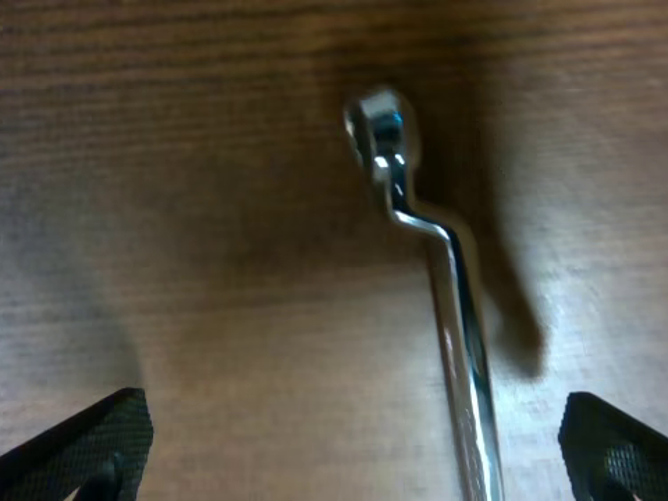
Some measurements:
1. Depth to the spot at pixel (71, 226), please. Use centimeters. Use a full sentence.
The estimated depth of the spot at pixel (71, 226) from the camera is 9.0 cm.
2. Tell me the distance from the camera to the spot at pixel (484, 441). Use centimeters. Use a full sentence.
Measured from the camera, the spot at pixel (484, 441) is 10.9 cm away.
3. what is distance of the spot at pixel (80, 153) to the camera
Use centimeters. Use a full sentence.
From the lens, the spot at pixel (80, 153) is about 8.5 cm away.
4. Guess how far the spot at pixel (579, 418) is from the lens. Use centimeters. Use a full sentence.
Looking through the camera, the spot at pixel (579, 418) is about 8.6 cm away.
5. i need the depth for the spot at pixel (159, 262)
Use centimeters. Use a full sentence.
The camera sees the spot at pixel (159, 262) at a depth of 9.3 cm.
6. I want to know how far the spot at pixel (560, 395) is from the camera. Use centimeters. Use a full sentence.
The spot at pixel (560, 395) has a depth from the camera of 10.6 cm.
7. Compute the depth of the spot at pixel (526, 292) in camera coordinates. Use centimeters. Use a full sentence.
From the lens, the spot at pixel (526, 292) is about 9.6 cm away.
8. How far is the spot at pixel (80, 153) from the spot at pixel (159, 262)? Use centimeters. Use a full sentence.
The straight-line distance between the spot at pixel (80, 153) and the spot at pixel (159, 262) is 2.5 cm.
